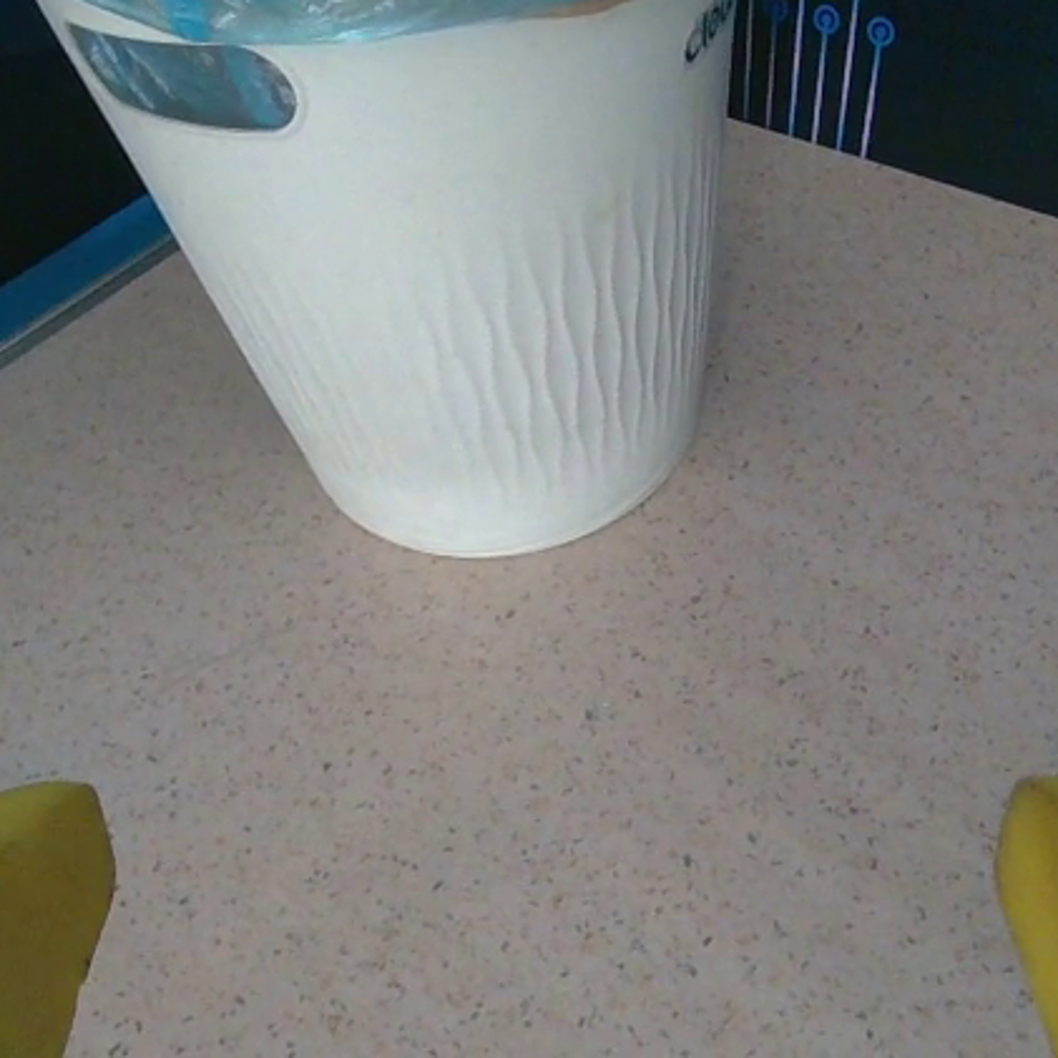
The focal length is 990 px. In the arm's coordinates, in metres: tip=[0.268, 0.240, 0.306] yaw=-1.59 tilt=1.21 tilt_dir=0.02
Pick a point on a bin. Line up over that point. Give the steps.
Bin: at (483, 280)
Where the gripper would land: below the image
Gap right in the image ~ -0.034 m
Gap up in the image ~ 0.236 m
Image right, in the arm's axes = (cos(yaw), sin(yaw)) = (cos(-1.59), sin(-1.59)) = (-0.019, -1.000)
Image up, in the arm's axes = (-sin(yaw), cos(yaw)) = (1.000, -0.019)
Move = gap right * image right + gap up * image up = -0.034 * (-0.019, -1.000) + 0.236 * (1.000, -0.019) = (0.237, 0.030) m
Target = tip + move = (0.268, 0.240) + (0.237, 0.030) = (0.505, 0.270) m
Length of the move = sqrt(0.237**2 + 0.030**2) = 0.239 m
Lined up to begin with (within 0.02 m)? 0.239 >= 0.02, so no
